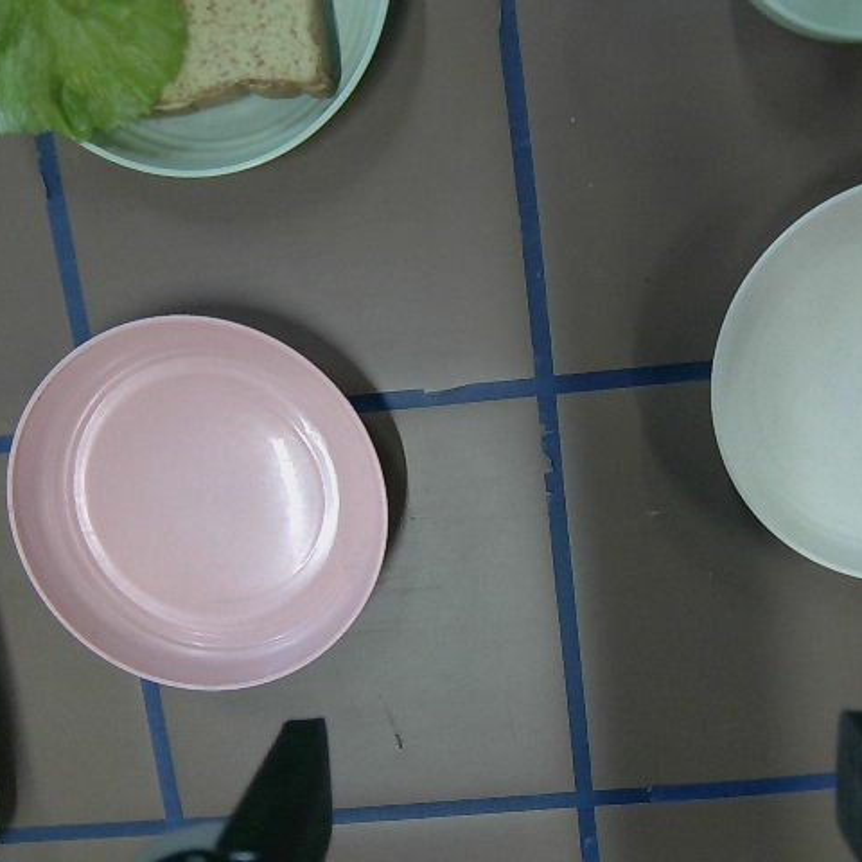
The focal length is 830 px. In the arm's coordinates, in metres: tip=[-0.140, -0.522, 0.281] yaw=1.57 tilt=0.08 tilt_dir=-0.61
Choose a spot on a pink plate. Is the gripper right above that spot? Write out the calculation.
Pink plate: at (198, 510)
Where the gripper would land: (560, 449)
Error right in the picture ≈ -0.200 m
Error up in the picture ≈ -0.034 m
Picture right, in the arm's axes = (cos(yaw), sin(yaw)) = (cos(1.57), sin(1.57)) = (0.001, 1.000)
Picture up, in the arm's axes = (-sin(yaw), cos(yaw)) = (-1.000, 0.001)
Move = error right * picture right + error up * picture up = -0.200 * (0.001, 1.000) + (-0.034) * (-1.000, 0.001) = (0.034, -0.200) m
New position = tip + move = (-0.140, -0.522) + (0.034, -0.200) = (-0.106, -0.722) m
Distance to move = sqrt(0.034^2 + (-0.200)^2) = 0.203 m
Lined up (within 0.02 m)? 0.203 >= 0.02, so no
